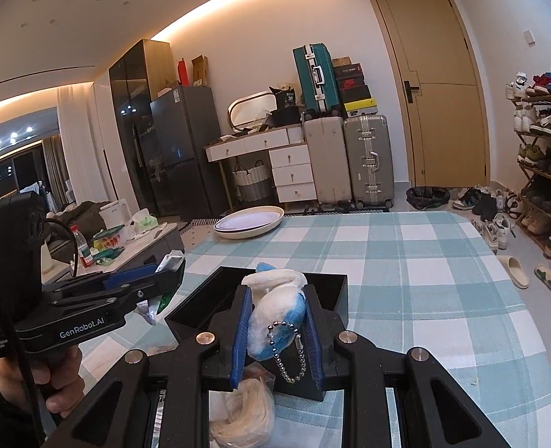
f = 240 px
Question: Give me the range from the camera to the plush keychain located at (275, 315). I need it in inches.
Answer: 4.1

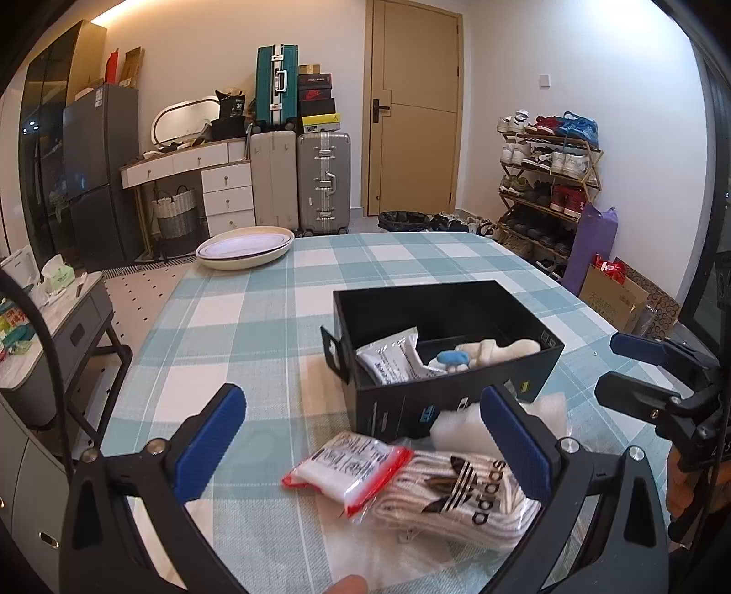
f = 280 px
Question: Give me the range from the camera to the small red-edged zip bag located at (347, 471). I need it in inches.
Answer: 5.7

